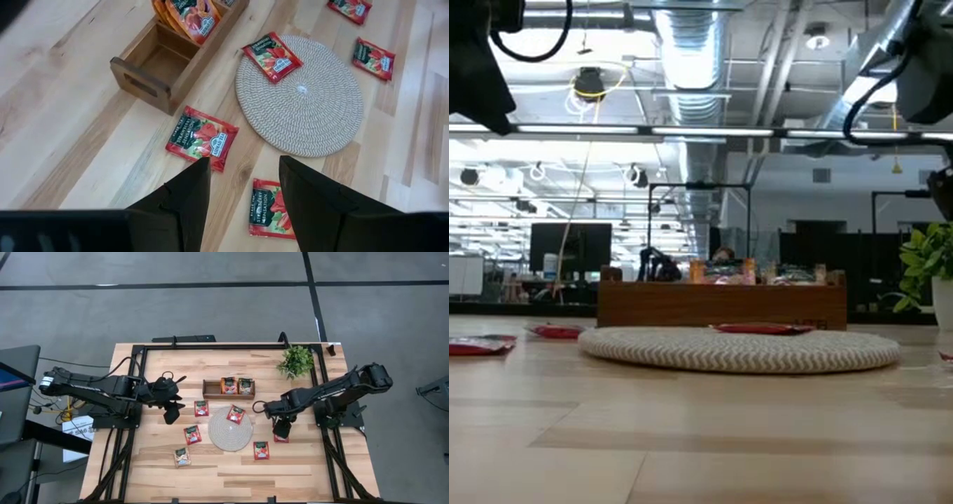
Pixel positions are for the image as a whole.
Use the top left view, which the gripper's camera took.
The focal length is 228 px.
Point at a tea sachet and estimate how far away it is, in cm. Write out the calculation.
Pixel: (202, 137)
Edge pixels: (175, 128), (228, 149)
Size in the image = √((228 - 175)² + (149 - 128)²) = 57 px
Real size ≈ 7.1 cm
Depth = focal length × real size / size in the image = 228 × 7.1 / 57 = 28.4 cm
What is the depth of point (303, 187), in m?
0.079
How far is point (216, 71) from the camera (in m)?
0.328
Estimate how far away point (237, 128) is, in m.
0.302
